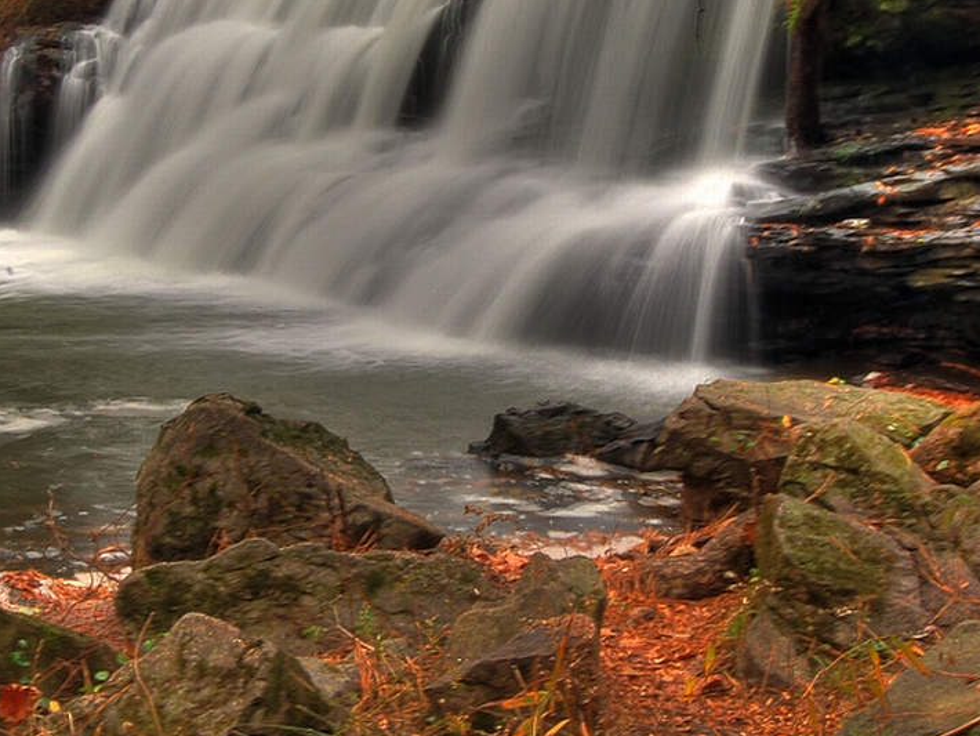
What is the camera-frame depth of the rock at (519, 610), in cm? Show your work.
Opposite edges: (446, 641), (606, 597)
Physical span across the line of sight: about 35.4 cm
Apparent span = sqrt((606 - 446)^2 + (641 - 597)^2) = 166 px
Focal length: about 1470 px
Depth = focal length * physical span / apparent span = 1470 * 35.4 / 166 = 313.5 cm
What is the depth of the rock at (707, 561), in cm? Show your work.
Opposite edges: (642, 581), (756, 525)
Physical span across the line of sight: about 38.3 cm
Apparent span = sqrt((756 - 642)^2 + (581 - 525)^2) = 127 px
Depth = focal length * physical span / apparent span = 1470 * 38.3 / 127 = 443.3 cm
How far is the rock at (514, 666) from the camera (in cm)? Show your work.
Opposite edges: (428, 686), (600, 693)
Physical span across the line of sight: about 32.9 cm
Apparent span = sqrt((600 - 428)^2 + (693 - 686)^2) = 172 px
Depth = focal length * physical span / apparent span = 1470 * 32.9 / 172 = 281.2 cm
